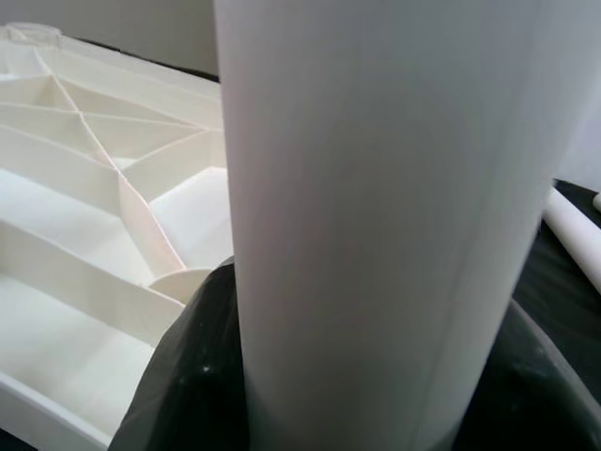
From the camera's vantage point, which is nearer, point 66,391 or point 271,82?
point 271,82

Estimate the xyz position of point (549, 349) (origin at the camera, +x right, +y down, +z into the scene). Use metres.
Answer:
(0.040, 0.021, 0.061)

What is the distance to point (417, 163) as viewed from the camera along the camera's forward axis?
1.85 inches

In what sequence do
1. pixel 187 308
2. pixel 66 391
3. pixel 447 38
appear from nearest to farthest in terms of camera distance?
pixel 447 38 → pixel 187 308 → pixel 66 391

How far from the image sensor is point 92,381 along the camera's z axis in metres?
0.15

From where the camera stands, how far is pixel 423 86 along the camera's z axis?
4.4 centimetres

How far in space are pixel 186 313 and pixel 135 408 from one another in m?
0.01

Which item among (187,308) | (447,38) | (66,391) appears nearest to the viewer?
(447,38)

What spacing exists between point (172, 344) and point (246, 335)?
12 millimetres

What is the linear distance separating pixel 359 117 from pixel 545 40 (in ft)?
0.07

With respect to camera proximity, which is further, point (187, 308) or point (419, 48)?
point (187, 308)

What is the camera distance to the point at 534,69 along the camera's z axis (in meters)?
0.04

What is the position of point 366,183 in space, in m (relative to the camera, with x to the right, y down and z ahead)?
(0.008, -0.005, 0.049)

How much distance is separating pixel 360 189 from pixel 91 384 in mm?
149

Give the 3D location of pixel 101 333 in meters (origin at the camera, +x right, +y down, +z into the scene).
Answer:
(-0.088, 0.050, 0.166)

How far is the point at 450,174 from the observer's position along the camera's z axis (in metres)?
0.05

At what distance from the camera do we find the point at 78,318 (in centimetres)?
17.0

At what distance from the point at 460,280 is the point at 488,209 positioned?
11 millimetres

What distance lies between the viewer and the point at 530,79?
44mm

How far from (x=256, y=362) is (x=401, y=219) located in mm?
29

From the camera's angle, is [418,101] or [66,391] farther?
[66,391]

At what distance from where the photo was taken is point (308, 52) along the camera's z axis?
4.4 centimetres

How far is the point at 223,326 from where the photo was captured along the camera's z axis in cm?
6.0
